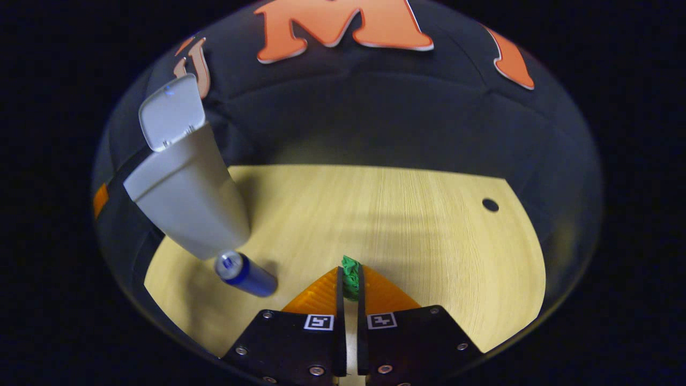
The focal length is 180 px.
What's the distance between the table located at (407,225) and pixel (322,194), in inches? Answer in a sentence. Measured point to point, the table located at (407,225) and pixel (322,194) are 7.7 in apart.
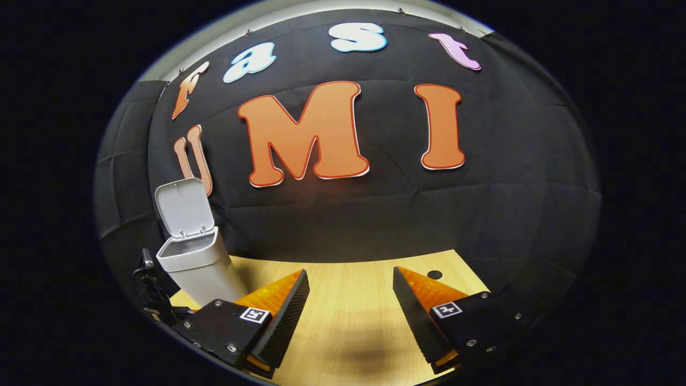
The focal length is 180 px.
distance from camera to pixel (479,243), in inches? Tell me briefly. Looking through the camera, pixel (479,243) is about 25.5 in away.
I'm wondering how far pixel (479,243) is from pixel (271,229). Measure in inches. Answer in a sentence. Measured point to point, pixel (271,229) and pixel (479,243) are 39.2 in apart.
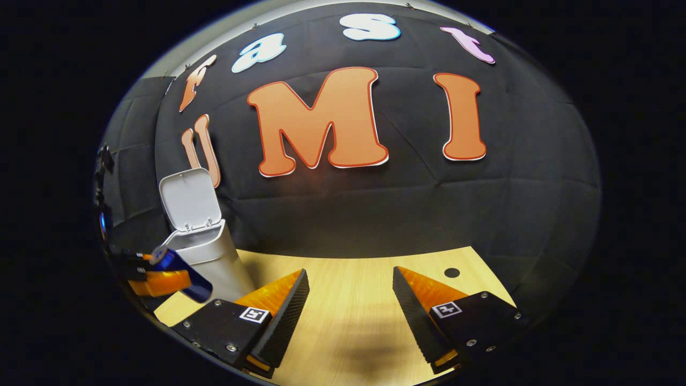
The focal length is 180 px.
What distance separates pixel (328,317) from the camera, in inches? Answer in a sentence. In this image, the depth of pixel (328,317) is roughly 14.4 in.
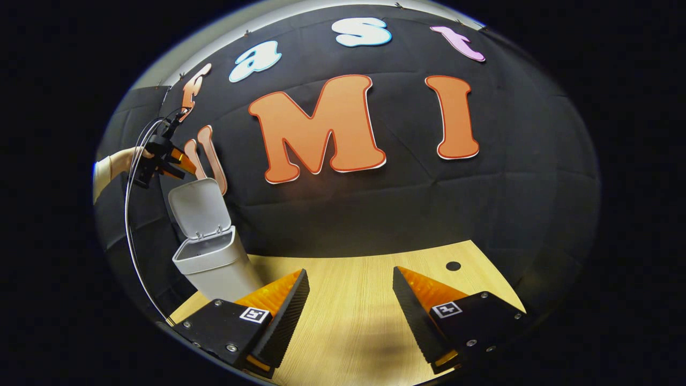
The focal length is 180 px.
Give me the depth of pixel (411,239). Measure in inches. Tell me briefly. The camera is separated from pixel (411,239) by 25.9 in.
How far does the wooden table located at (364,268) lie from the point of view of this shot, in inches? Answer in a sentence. The wooden table located at (364,268) has a depth from the camera of 24.2 in.
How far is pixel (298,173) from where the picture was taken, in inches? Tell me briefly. Measured from the camera, pixel (298,173) is 23.1 in away.
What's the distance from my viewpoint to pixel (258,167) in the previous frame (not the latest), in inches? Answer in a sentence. The camera sees pixel (258,167) in the previous frame (not the latest) at a depth of 21.8 in.
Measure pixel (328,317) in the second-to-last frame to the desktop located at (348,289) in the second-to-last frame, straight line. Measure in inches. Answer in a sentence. Pixel (328,317) in the second-to-last frame and the desktop located at (348,289) in the second-to-last frame are 5.4 in apart.
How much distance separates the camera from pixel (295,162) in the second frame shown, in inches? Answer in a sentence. The distance from the camera to pixel (295,162) in the second frame shown is 21.6 in.
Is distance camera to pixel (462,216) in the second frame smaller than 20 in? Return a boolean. false
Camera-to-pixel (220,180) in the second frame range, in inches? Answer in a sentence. Looking through the camera, pixel (220,180) in the second frame is about 23.1 in away.
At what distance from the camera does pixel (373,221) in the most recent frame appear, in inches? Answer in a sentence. The depth of pixel (373,221) in the most recent frame is 25.0 in.
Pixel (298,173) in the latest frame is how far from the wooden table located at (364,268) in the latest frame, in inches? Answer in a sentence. The estimated distance from pixel (298,173) in the latest frame to the wooden table located at (364,268) in the latest frame is 18.8 in.
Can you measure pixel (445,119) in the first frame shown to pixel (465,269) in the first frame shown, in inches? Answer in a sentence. The real-world distance between pixel (445,119) in the first frame shown and pixel (465,269) in the first frame shown is approximately 12.5 in.
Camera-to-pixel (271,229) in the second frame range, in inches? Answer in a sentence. The scene depth at pixel (271,229) in the second frame is 25.6 in.
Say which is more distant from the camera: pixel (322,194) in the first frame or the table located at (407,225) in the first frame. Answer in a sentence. Of the pair pixel (322,194) in the first frame and the table located at (407,225) in the first frame, the one farther out is pixel (322,194) in the first frame.
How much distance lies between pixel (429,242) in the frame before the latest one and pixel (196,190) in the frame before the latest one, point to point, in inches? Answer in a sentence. The segment joining pixel (429,242) in the frame before the latest one and pixel (196,190) in the frame before the latest one has a length of 35.2 in.
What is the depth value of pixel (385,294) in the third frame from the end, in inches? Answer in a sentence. Measured from the camera, pixel (385,294) in the third frame from the end is 19.0 in away.
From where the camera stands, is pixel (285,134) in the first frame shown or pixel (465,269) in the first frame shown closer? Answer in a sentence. For pixel (285,134) in the first frame shown versus pixel (465,269) in the first frame shown, closer to the camera is pixel (465,269) in the first frame shown.
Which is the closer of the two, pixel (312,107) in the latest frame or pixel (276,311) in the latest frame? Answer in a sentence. For pixel (312,107) in the latest frame versus pixel (276,311) in the latest frame, closer to the camera is pixel (276,311) in the latest frame.
